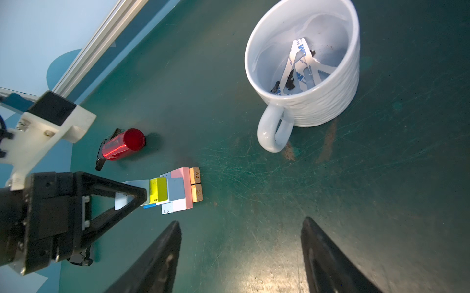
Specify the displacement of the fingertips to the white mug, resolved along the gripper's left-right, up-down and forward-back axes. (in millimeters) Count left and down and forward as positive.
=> -90, -107, 131
